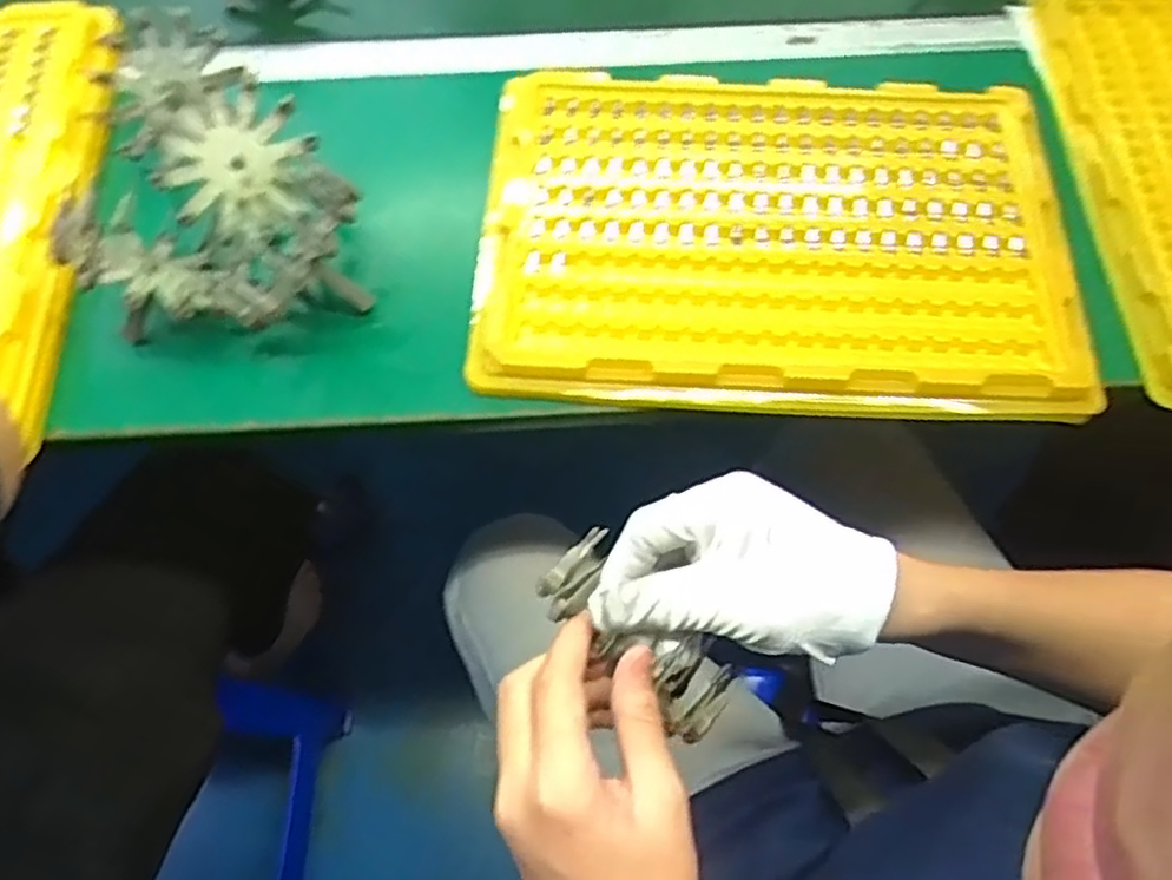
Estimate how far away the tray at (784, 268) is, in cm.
54.0
